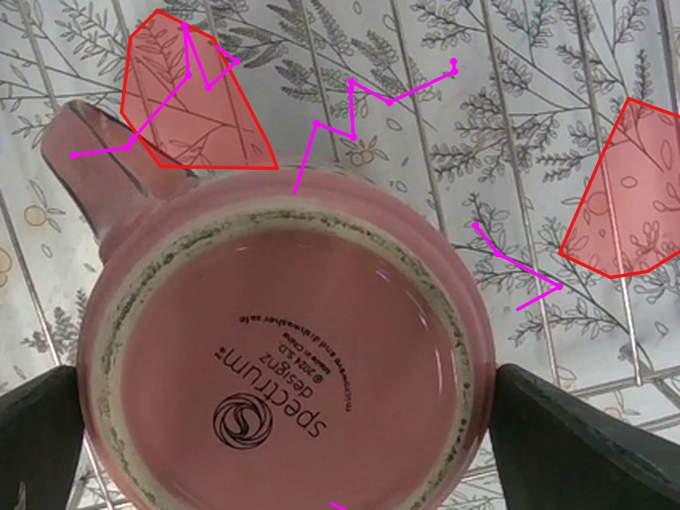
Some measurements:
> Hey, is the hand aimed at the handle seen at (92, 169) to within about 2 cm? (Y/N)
N.
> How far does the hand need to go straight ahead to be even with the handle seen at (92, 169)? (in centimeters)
Approximately 5.4 cm.
